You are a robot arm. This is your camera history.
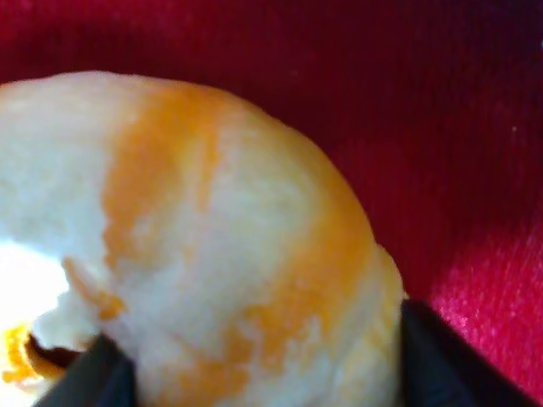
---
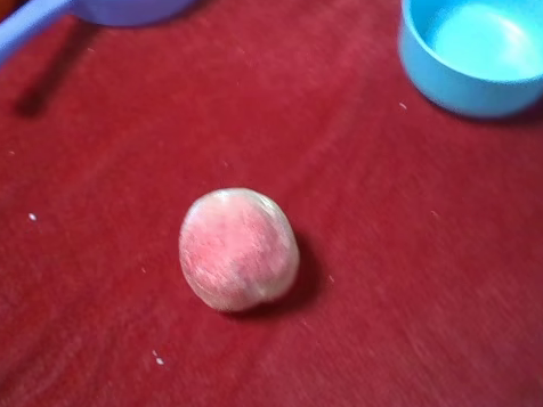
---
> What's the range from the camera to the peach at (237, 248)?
From the lens, the peach at (237, 248) is about 0.371 meters away.
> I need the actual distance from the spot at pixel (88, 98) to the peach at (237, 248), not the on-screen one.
In the real scene, the spot at pixel (88, 98) and the peach at (237, 248) are separated by 0.195 meters, point to point.
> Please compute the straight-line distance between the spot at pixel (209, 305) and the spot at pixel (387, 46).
The direct distance between the spot at pixel (209, 305) and the spot at pixel (387, 46) works out to 0.236 meters.
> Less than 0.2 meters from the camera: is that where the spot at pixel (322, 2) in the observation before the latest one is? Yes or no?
yes
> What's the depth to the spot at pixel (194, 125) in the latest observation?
The camera sees the spot at pixel (194, 125) in the latest observation at a depth of 0.483 meters.
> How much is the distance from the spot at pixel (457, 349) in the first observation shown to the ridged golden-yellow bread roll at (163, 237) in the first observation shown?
The actual distance between the spot at pixel (457, 349) in the first observation shown and the ridged golden-yellow bread roll at (163, 237) in the first observation shown is close to 0.041 meters.
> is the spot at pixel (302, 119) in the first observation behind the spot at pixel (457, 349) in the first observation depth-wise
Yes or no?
yes
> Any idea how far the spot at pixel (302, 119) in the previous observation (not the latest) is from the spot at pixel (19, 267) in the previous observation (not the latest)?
The distance separating the spot at pixel (302, 119) in the previous observation (not the latest) and the spot at pixel (19, 267) in the previous observation (not the latest) is roughly 0.059 meters.
